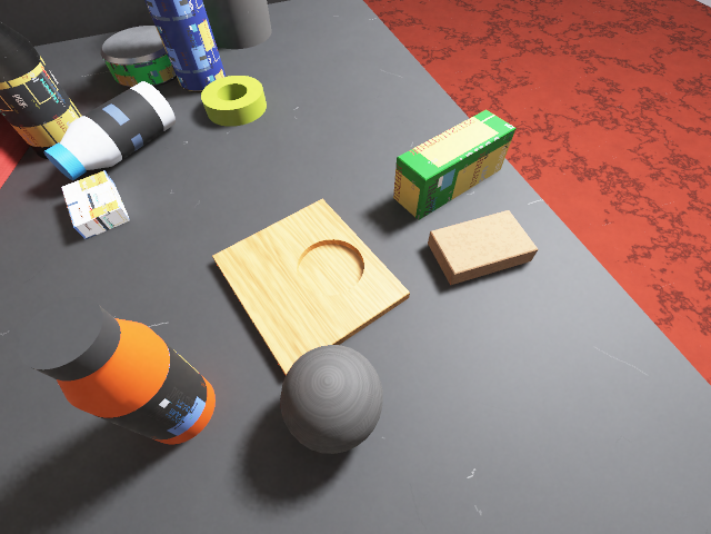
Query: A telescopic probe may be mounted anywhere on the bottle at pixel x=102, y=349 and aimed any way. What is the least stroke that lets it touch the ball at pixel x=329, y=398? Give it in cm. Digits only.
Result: 4.8
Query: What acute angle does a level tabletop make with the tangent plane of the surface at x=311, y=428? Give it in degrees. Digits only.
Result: 51
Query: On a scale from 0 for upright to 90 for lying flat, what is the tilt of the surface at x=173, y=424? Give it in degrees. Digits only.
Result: 0
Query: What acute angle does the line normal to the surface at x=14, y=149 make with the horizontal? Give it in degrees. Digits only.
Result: 0
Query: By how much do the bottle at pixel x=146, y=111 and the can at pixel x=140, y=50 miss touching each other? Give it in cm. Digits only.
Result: 5.7
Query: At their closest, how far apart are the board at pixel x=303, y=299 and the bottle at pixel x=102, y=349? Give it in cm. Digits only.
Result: 4.2
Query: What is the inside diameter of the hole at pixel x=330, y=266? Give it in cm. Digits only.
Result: 5.1
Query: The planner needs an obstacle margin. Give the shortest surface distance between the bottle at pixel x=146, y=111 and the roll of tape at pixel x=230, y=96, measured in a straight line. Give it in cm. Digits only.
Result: 3.2
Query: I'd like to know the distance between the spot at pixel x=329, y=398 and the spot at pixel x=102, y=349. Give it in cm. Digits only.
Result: 9.8
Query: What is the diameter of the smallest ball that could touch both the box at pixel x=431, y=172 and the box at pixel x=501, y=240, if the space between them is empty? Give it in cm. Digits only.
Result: 2.5
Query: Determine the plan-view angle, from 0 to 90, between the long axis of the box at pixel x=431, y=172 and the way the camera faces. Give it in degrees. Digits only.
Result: 56
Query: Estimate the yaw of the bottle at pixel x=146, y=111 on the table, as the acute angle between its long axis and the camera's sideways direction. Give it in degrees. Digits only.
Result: 56
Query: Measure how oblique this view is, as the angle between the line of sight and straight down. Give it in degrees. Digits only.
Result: 34
